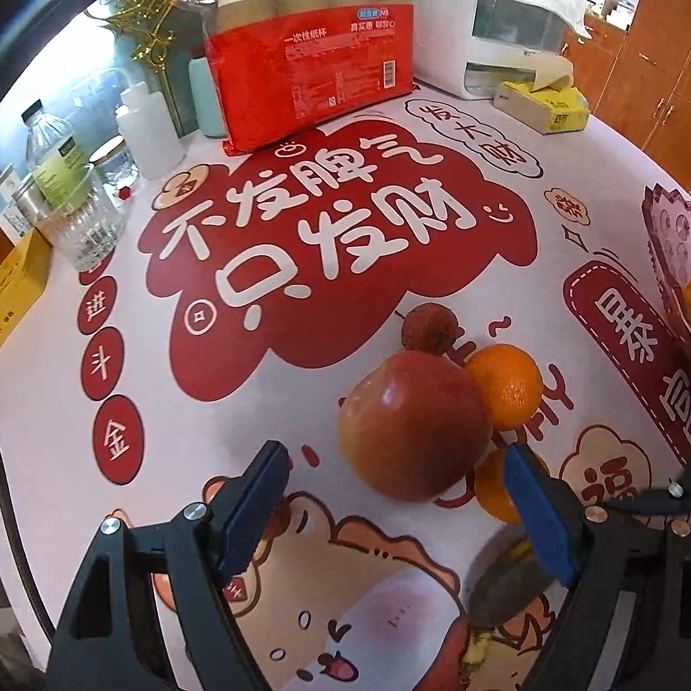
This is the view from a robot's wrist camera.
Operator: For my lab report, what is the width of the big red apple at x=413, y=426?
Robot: Around 6.3cm
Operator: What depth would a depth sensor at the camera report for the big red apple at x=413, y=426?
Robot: Around 11.9cm
